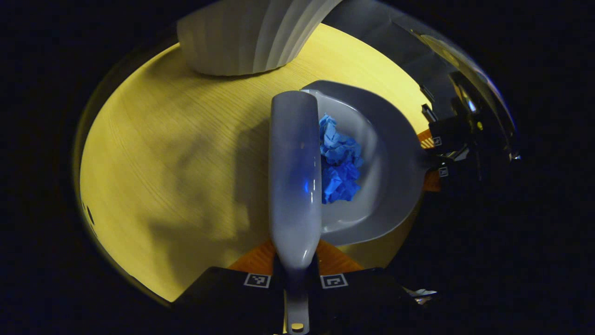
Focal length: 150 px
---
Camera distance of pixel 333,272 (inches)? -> Pixel 333,272 has a depth from the camera of 2.9 inches.
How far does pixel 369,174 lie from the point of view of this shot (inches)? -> Measured from the camera, pixel 369,174 is 6.9 inches away.
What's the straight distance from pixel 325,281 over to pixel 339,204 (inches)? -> The vector from pixel 325,281 to pixel 339,204 has a length of 4.3 inches.
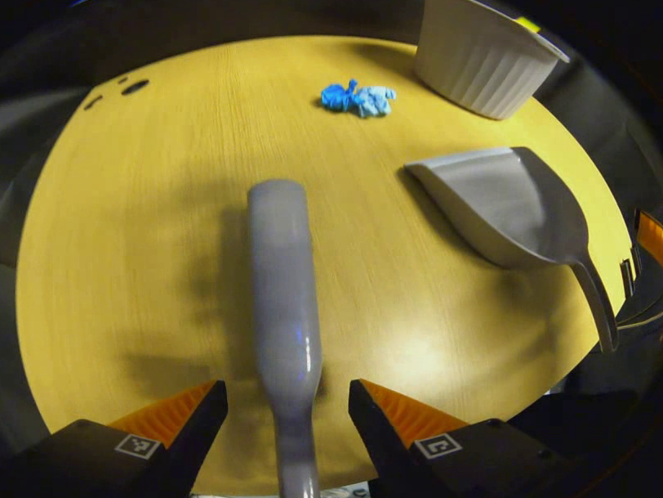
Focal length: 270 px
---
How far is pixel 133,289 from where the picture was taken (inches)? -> Pixel 133,289 is at a depth of 6.2 inches.
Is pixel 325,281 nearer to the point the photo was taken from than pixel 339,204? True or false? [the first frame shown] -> True
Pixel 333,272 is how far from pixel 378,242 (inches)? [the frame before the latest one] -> The Euclidean distance from pixel 378,242 to pixel 333,272 measures 6.3 inches.
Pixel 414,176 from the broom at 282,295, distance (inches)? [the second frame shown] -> The Euclidean distance from pixel 414,176 to the broom at 282,295 measures 7.1 inches.
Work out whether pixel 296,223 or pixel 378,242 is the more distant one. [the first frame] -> Between pixel 296,223 and pixel 378,242, the one lying at greater depth is pixel 378,242.
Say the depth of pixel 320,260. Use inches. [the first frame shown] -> Judging by eye, pixel 320,260 is 3.4 inches from the camera.
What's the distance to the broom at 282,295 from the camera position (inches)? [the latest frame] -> The camera sees the broom at 282,295 at a depth of 4.9 inches.
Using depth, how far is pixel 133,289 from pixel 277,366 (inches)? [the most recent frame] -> The Euclidean distance from pixel 133,289 to pixel 277,366 measures 5.5 inches.
